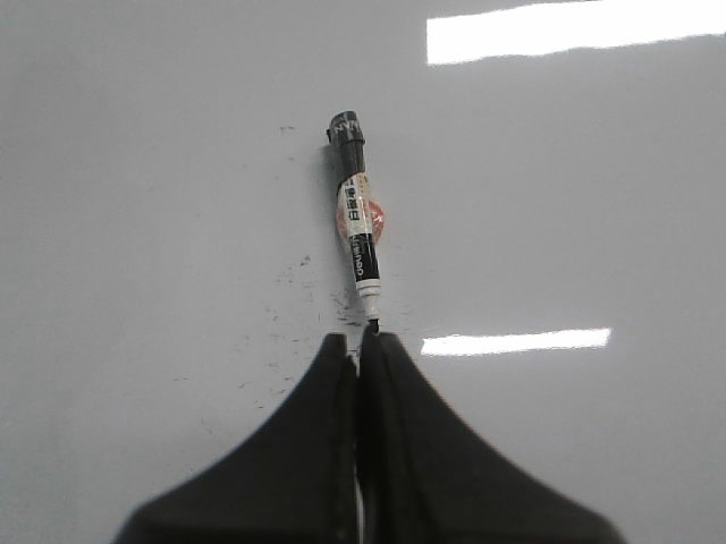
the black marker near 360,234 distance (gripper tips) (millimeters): 217
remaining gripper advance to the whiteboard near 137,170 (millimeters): 270
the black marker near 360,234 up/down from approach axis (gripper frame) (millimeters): 35 down
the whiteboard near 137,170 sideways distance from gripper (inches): 6 left
